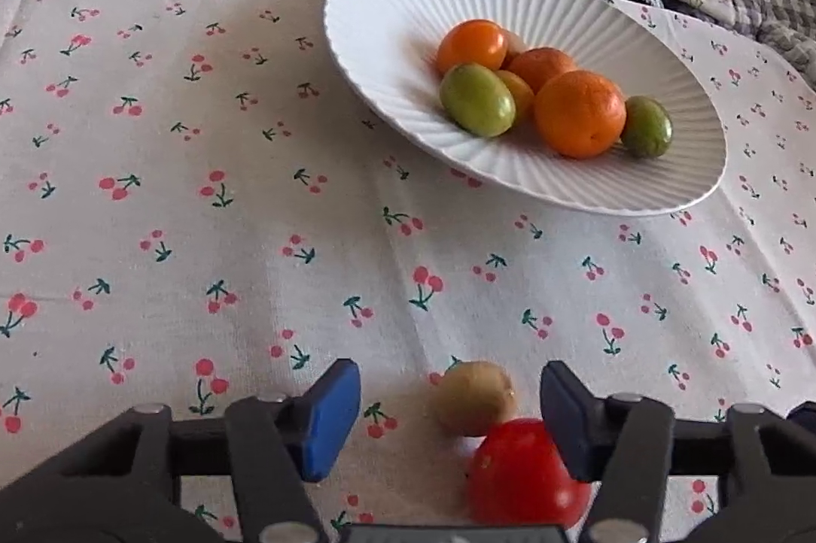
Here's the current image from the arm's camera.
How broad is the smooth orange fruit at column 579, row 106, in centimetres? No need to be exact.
Around 4 centimetres.
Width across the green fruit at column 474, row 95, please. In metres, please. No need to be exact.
Around 0.04 metres.
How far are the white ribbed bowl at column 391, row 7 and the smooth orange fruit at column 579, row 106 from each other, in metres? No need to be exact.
Around 0.11 metres.
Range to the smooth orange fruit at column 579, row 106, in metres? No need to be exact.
Around 0.24 metres.
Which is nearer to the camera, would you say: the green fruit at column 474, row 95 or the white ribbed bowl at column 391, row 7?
The green fruit.
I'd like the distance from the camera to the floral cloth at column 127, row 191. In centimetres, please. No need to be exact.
Around 19 centimetres.
